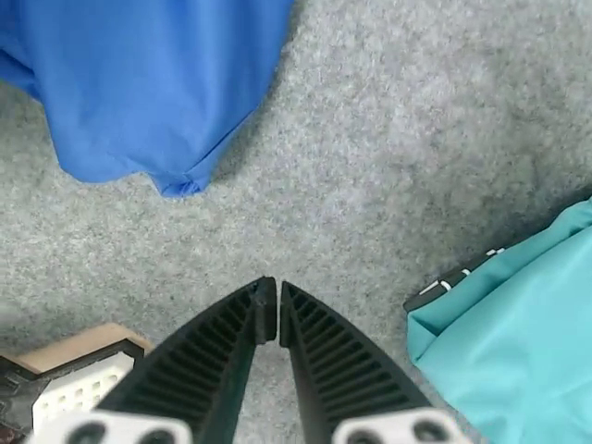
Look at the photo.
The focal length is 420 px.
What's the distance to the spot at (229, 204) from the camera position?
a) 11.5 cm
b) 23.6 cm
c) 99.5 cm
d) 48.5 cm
b) 23.6 cm
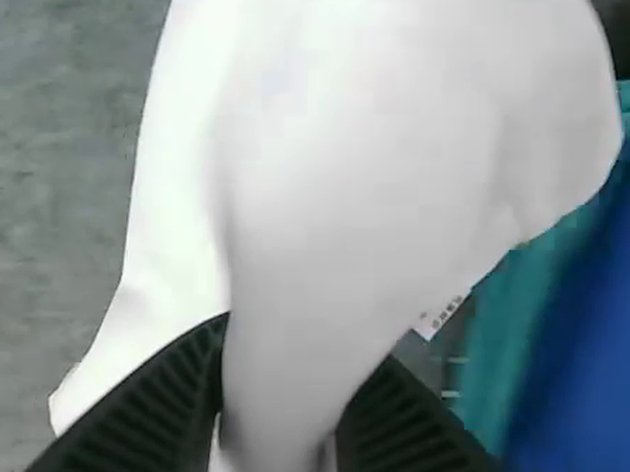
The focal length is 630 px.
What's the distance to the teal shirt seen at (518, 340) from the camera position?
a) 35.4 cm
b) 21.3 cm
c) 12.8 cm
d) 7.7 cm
b) 21.3 cm
